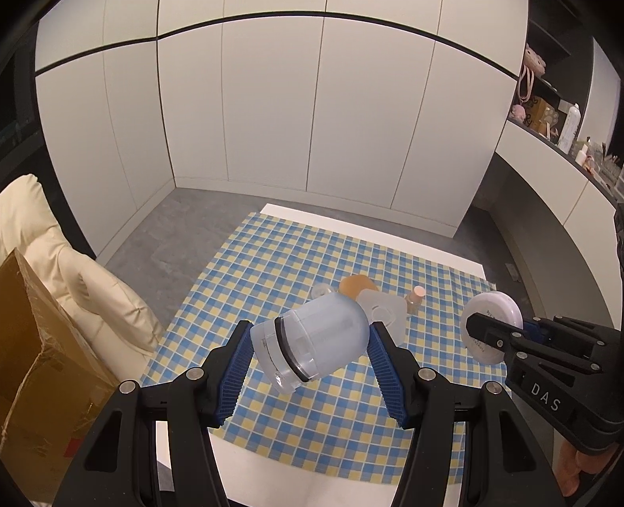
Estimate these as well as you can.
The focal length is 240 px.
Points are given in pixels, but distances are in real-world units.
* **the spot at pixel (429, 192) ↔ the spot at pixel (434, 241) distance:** 29.5 cm
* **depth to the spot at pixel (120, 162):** 87.9 cm
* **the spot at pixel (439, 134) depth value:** 92.7 cm
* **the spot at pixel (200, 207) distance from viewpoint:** 128.4 cm
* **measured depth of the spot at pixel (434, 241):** 127.1 cm
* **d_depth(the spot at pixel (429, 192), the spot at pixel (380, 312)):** 81.2 cm
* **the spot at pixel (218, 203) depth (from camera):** 132.5 cm
